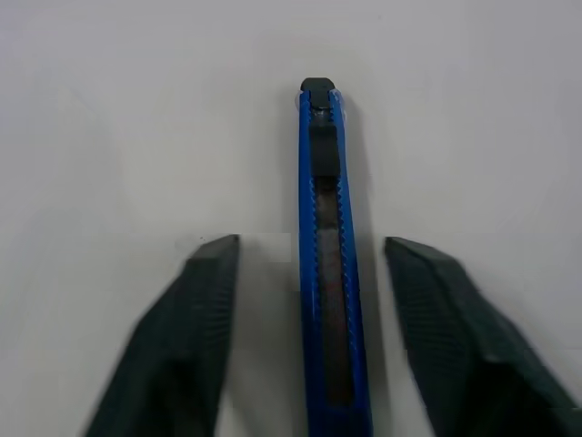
As for the spot at column 235, row 207 and the spot at column 196, row 273, the farther away is the spot at column 235, row 207.
As for the spot at column 355, row 383 and the spot at column 254, row 194, the farther away is the spot at column 254, row 194.
From the spot at column 355, row 383 to the spot at column 196, row 273 it is 4.5 cm.
The direct distance between the spot at column 235, row 207 and the spot at column 356, row 275 works out to 3.9 cm.
The z-distance from the camera to the spot at column 366, row 402 is 8.3 cm.
In camera coordinates, the spot at column 356, row 275 has a depth of 9.6 cm.
The spot at column 255, row 305 is at a depth of 9.5 cm.
